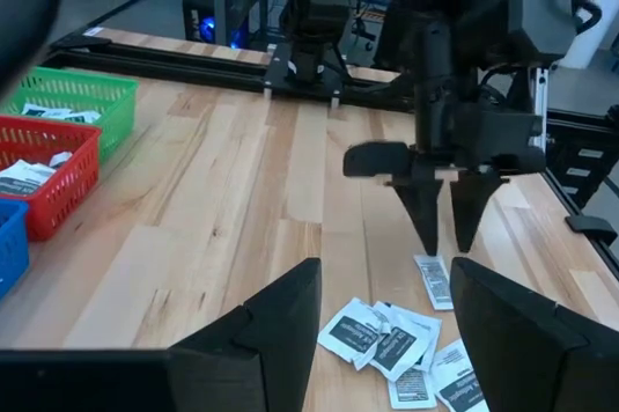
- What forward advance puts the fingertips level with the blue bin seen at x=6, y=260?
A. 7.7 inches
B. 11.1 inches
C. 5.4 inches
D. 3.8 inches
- C.
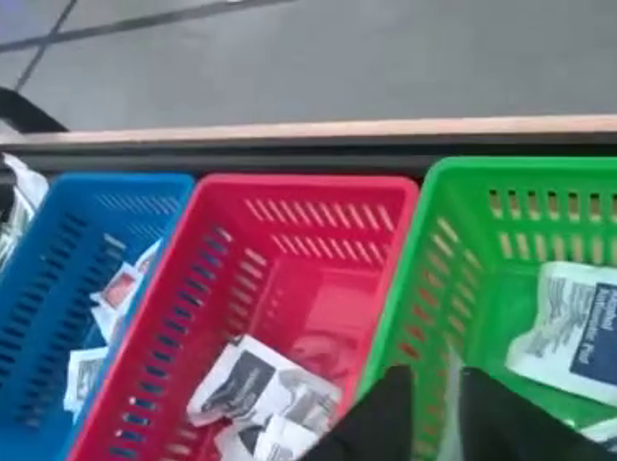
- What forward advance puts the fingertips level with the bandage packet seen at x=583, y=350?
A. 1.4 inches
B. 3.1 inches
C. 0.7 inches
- B.
